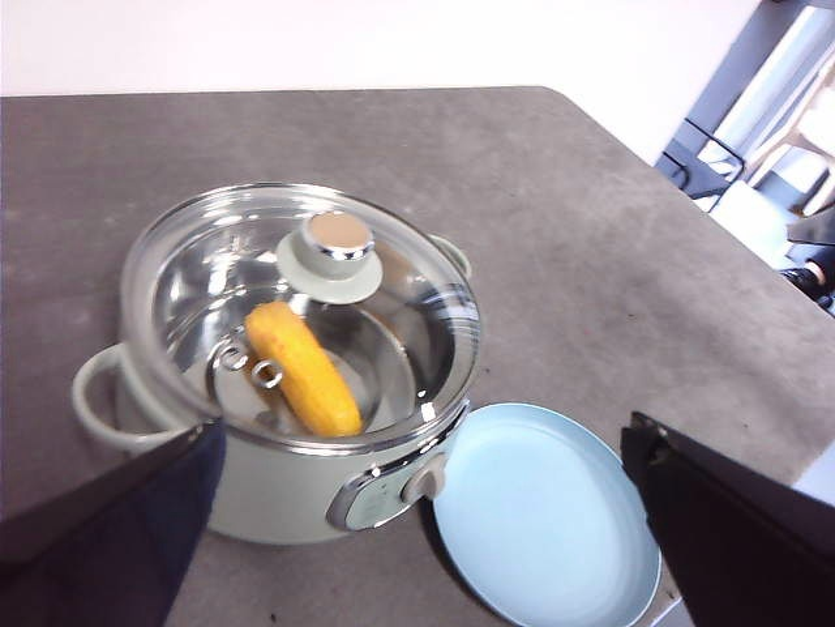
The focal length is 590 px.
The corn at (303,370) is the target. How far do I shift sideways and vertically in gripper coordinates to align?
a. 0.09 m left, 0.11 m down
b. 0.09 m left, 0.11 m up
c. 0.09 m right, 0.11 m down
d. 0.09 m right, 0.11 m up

a. 0.09 m left, 0.11 m down

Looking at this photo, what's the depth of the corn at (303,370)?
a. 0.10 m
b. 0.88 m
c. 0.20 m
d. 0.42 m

d. 0.42 m

